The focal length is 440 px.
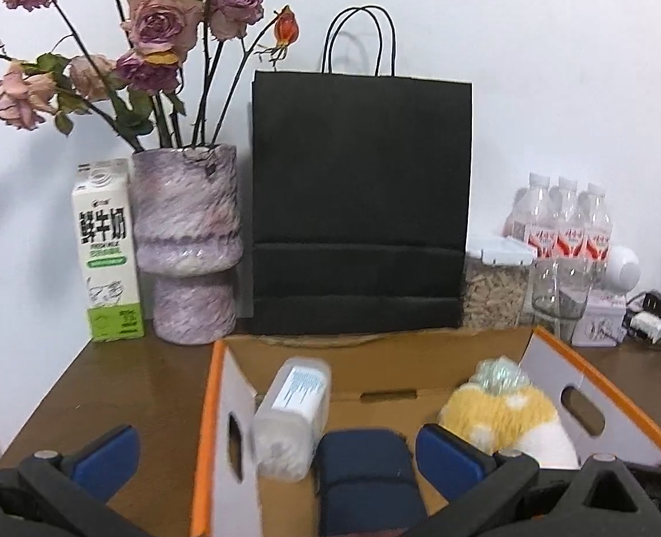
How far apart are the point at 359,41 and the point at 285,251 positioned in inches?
12.38

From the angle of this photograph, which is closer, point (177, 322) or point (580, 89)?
point (177, 322)

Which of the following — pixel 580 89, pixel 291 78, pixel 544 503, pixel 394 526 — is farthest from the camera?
pixel 580 89

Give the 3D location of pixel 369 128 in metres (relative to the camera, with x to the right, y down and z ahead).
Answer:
(0.046, -0.159, 0.475)

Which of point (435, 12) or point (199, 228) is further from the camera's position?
point (435, 12)

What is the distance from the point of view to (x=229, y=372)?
0.349 m

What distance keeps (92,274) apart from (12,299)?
0.815 ft

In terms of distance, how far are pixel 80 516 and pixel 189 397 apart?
0.370 m

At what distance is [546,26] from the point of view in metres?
0.552

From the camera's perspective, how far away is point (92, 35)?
0.492 m

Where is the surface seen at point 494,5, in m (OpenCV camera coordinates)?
(0.258, -0.403, 0.539)

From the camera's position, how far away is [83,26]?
0.485 meters

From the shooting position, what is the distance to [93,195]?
1.524 feet

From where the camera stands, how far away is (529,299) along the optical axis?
0.553m

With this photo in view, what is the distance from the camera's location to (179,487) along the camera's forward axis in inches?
11.16

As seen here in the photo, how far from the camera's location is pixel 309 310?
516 millimetres

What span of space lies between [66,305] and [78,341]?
64 millimetres

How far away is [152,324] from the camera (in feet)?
1.844

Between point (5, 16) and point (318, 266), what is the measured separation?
0.634 m

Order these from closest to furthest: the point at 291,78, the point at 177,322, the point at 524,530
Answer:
the point at 524,530 < the point at 291,78 < the point at 177,322

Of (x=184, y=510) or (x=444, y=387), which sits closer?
(x=184, y=510)

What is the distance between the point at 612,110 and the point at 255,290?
0.663m

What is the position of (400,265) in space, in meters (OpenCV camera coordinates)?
(0.083, -0.004, 0.515)
